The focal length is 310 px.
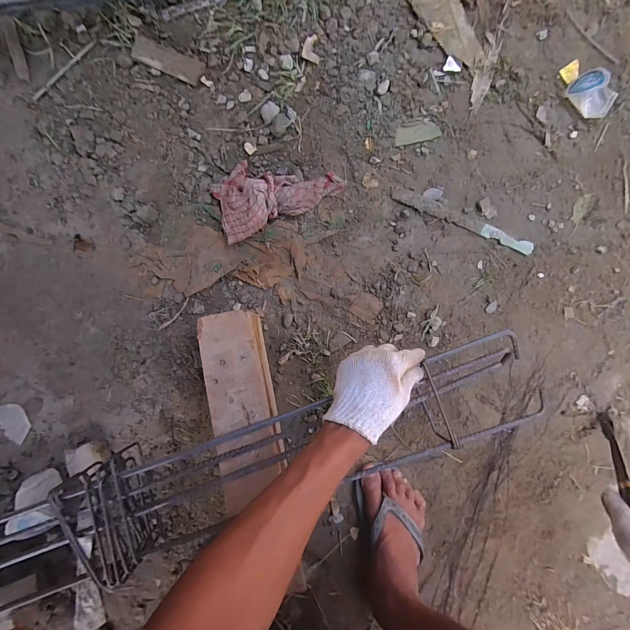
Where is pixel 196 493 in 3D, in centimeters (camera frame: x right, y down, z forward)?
(-21.9, 33.0, 58.0)

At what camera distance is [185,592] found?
25.3cm

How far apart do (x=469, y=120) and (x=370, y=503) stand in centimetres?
77.2

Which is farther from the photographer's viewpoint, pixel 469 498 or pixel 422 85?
pixel 422 85

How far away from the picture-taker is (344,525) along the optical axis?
57.3 centimetres

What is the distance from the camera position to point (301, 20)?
0.65 metres

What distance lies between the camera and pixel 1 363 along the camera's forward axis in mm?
575

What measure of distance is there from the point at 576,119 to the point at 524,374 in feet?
1.78

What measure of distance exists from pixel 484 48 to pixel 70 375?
41.54 inches

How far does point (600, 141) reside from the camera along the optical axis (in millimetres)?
664

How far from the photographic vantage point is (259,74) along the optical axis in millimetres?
642

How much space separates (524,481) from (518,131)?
0.70 meters

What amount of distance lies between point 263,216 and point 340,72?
0.35 m

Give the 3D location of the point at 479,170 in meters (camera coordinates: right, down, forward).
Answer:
(0.341, -0.299, 0.652)

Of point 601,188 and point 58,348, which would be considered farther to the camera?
point 601,188

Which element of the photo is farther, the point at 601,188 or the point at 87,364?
the point at 601,188

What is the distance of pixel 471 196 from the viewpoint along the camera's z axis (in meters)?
0.65

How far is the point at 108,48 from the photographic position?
24.34 inches

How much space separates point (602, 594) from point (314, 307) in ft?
2.43

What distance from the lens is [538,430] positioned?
0.60 meters

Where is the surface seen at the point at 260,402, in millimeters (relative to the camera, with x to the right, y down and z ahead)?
(-78, 124, 449)
